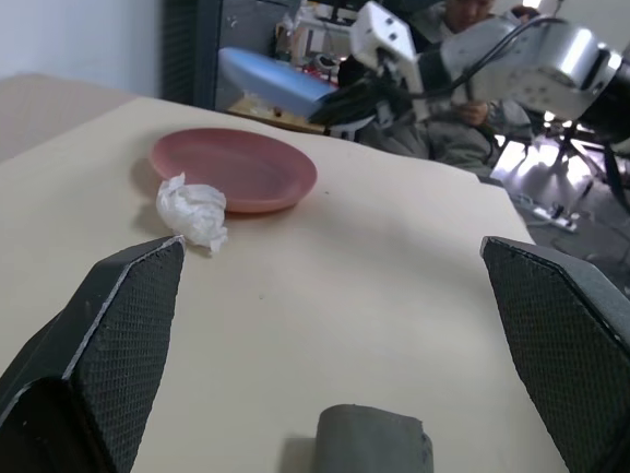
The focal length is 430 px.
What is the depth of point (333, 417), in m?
0.222
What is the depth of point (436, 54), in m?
0.381
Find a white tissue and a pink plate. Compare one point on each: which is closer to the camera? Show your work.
White tissue: pixel (192, 210), depth ≈ 37.4 cm
Pink plate: pixel (263, 175), depth ≈ 52.2 cm
Compare the depths: 37.4 < 52.2
Closer: white tissue
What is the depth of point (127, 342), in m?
0.071
